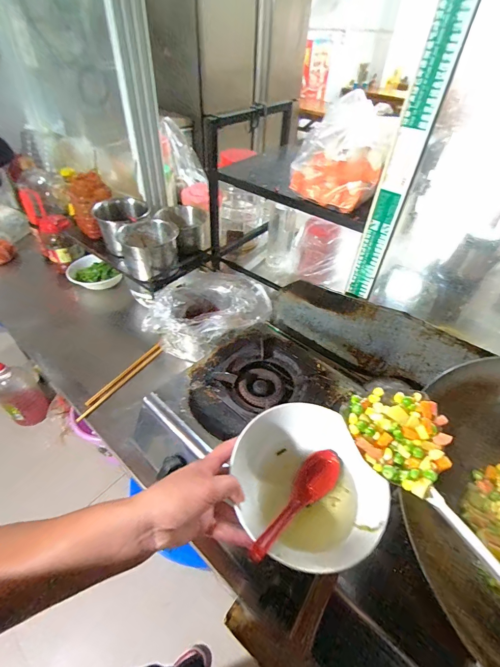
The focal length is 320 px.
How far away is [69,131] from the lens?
43.06 inches

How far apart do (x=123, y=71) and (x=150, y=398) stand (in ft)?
2.343

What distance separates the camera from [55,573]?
0.274 meters

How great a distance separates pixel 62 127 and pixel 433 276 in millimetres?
1245

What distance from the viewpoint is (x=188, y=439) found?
21.04 inches

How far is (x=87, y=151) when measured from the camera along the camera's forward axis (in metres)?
1.207

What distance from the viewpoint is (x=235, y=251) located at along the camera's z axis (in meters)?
1.121

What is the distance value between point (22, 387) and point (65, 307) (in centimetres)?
65.2

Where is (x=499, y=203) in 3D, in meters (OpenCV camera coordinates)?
(0.637, -0.332, 0.825)

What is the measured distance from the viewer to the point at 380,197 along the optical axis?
1.702ft

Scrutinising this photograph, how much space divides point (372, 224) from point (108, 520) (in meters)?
0.551

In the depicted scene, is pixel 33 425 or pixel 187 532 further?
pixel 33 425

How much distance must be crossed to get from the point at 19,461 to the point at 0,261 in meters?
1.030

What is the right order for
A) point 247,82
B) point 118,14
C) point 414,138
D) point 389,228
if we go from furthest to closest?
point 247,82
point 118,14
point 389,228
point 414,138

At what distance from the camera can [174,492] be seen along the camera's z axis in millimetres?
304

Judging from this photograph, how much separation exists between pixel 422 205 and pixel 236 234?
0.557 metres

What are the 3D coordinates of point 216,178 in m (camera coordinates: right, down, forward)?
(-0.085, -0.386, 0.807)

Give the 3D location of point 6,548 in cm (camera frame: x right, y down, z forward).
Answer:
(-21.2, 18.7, 28.2)

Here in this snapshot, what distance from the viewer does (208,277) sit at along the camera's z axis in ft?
2.709

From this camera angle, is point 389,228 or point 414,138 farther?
point 389,228

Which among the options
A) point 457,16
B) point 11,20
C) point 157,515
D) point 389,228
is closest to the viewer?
point 157,515

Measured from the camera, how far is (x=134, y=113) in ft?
2.542

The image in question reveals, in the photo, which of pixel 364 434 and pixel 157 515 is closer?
pixel 157 515
